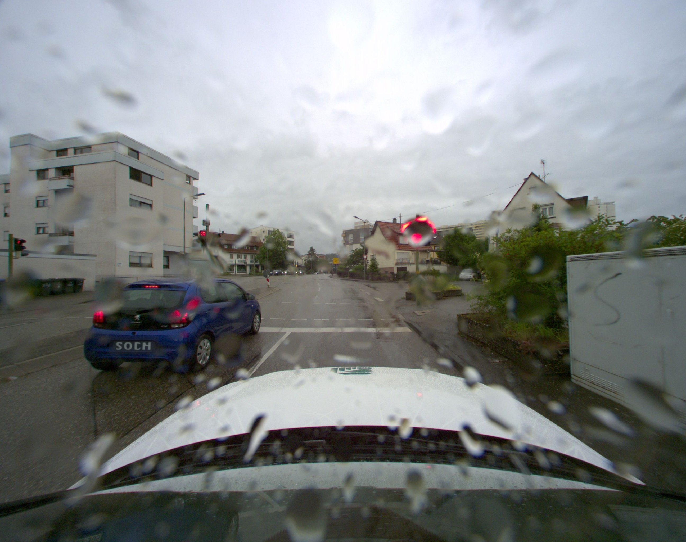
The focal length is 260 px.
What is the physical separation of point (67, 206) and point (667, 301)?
41182mm

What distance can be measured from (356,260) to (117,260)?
32.7 metres

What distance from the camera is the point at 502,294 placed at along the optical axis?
452cm

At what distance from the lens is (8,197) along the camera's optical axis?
30043 mm

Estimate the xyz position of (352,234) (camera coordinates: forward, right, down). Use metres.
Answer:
(69.46, 1.19, -9.37)

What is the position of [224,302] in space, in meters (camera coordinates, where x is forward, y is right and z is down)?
(4.79, -2.31, 0.62)

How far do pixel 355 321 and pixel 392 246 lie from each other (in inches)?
1216

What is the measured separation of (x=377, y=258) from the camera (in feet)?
135

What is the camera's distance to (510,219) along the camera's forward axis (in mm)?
27259

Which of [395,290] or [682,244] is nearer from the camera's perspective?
[682,244]

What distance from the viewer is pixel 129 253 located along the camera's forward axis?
84.8ft

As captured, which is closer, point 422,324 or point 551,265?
point 422,324

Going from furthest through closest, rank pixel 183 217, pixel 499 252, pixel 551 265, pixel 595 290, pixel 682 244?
pixel 183 217 > pixel 551 265 > pixel 499 252 > pixel 595 290 > pixel 682 244

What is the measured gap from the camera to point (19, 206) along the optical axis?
26949 mm

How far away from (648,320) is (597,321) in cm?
46

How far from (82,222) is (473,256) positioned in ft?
115

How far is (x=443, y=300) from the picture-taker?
36.0ft

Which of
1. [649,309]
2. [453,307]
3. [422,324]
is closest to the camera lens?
[649,309]

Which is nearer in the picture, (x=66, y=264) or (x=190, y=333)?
(x=190, y=333)

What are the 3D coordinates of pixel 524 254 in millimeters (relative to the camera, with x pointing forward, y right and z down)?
(3950, 2726, -227)

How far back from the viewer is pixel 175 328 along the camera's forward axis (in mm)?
3804

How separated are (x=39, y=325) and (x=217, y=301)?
756cm

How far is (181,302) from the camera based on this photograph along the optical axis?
3.86 metres
